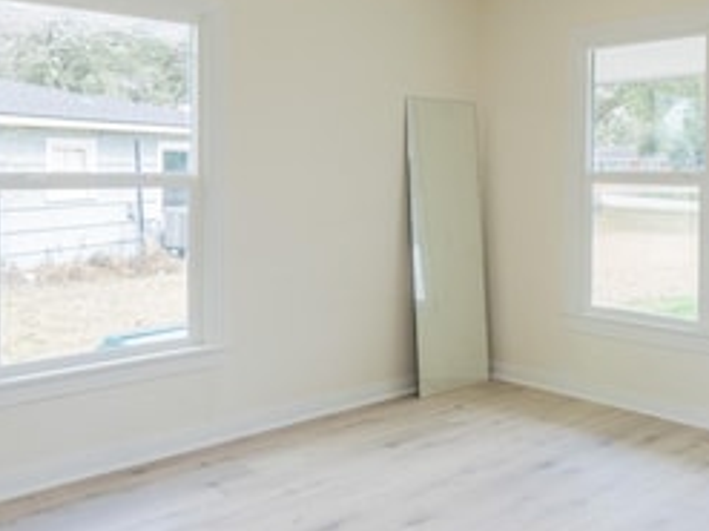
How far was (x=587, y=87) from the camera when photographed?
456 centimetres

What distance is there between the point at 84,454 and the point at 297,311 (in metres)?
1.17

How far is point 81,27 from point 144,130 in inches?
20.6

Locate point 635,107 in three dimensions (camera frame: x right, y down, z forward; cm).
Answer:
(159, -89, 437)

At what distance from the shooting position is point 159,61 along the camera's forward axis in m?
4.06

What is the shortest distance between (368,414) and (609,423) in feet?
4.25

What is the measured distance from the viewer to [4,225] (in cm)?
374

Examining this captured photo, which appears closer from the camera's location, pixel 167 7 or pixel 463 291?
pixel 167 7

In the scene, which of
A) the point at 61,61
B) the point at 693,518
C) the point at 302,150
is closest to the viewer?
the point at 693,518

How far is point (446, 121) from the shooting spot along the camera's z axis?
5.03 meters

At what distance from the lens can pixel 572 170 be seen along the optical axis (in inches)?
184

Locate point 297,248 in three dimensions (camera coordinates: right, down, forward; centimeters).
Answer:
(-27, -11, 455)

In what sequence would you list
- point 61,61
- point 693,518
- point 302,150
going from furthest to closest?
point 302,150 > point 61,61 > point 693,518

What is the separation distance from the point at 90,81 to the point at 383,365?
220 cm

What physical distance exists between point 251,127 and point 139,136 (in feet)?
1.79

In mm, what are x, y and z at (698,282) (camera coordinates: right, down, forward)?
(1805, 96, 4086)

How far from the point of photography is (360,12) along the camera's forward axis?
4.62 metres

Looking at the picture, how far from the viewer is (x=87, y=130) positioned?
3.90 m

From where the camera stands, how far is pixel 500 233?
17.0ft

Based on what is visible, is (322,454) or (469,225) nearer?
(322,454)

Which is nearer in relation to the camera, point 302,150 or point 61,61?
point 61,61

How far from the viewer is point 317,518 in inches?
132

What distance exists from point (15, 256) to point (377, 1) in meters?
2.27
